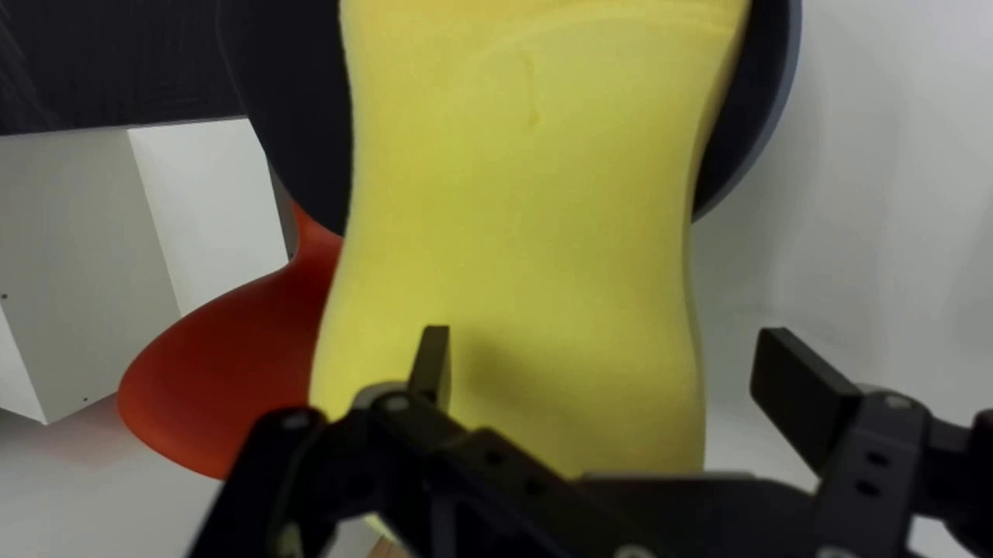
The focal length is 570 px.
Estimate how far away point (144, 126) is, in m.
0.964
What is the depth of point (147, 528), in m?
0.849
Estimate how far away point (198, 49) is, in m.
1.410
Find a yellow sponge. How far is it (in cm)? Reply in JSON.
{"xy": [536, 101], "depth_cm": 15.7}
